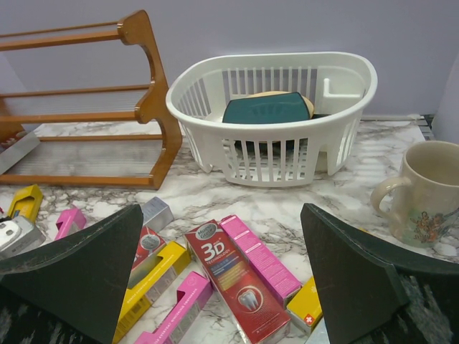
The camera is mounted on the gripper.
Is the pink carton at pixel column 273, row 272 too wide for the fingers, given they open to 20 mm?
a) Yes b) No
a
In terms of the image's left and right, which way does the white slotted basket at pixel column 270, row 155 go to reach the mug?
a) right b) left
a
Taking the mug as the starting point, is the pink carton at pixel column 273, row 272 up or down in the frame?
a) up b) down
b
